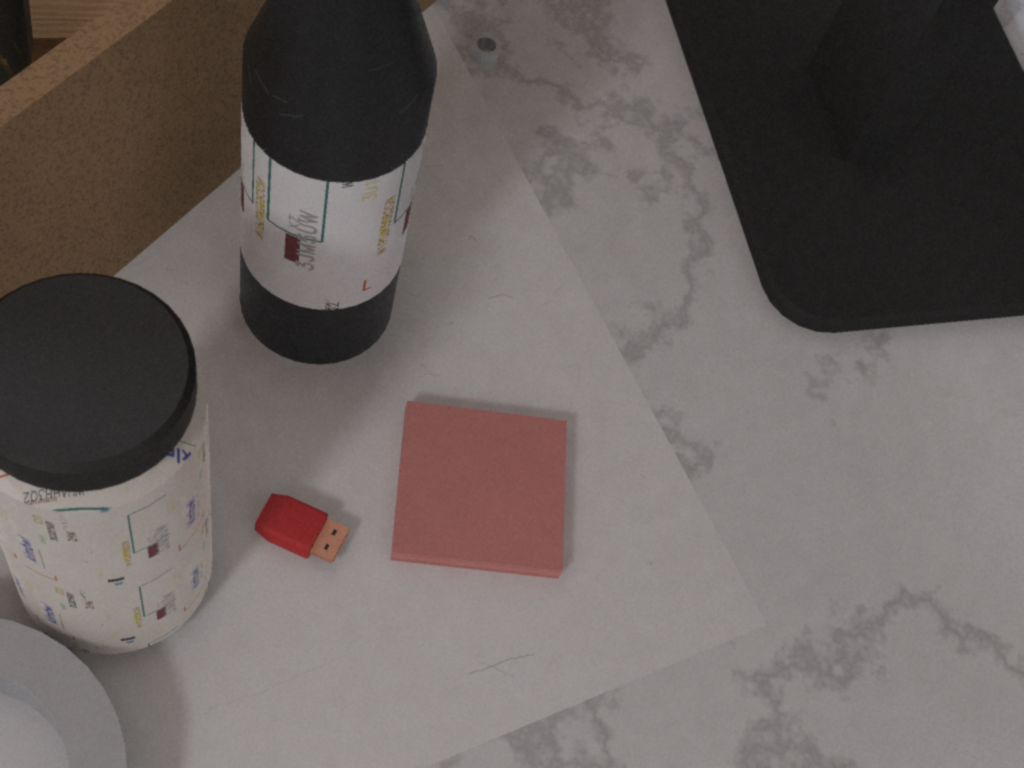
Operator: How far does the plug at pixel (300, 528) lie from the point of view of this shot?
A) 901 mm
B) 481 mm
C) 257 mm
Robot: B)
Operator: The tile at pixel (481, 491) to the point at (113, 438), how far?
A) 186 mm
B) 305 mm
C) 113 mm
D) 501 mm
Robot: A)
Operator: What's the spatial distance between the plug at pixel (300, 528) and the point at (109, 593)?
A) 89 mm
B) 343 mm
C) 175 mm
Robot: A)
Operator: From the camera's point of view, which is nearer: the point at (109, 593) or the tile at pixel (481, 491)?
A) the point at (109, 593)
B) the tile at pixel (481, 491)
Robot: A)
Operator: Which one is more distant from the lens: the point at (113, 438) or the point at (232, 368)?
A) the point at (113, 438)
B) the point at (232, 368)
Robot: B)
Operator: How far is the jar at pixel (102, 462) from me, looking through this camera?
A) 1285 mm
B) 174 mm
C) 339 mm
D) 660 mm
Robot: C)
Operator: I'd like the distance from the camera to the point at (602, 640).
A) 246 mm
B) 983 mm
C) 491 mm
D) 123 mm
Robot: C)
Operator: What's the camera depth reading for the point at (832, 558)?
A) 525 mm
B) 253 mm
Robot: A)
